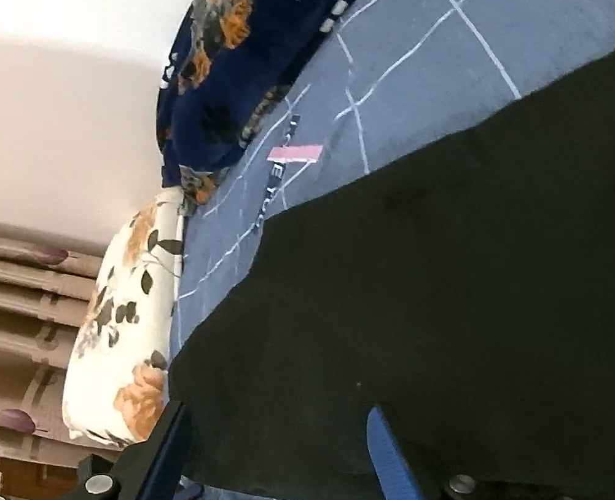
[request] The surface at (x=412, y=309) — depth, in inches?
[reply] About 7.1 inches
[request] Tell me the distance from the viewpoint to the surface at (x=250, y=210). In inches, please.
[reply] About 18.1 inches
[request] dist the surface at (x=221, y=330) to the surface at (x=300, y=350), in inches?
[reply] About 5.8 inches
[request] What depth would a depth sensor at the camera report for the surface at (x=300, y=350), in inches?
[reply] About 9.9 inches
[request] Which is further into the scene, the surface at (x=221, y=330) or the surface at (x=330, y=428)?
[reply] The surface at (x=221, y=330)
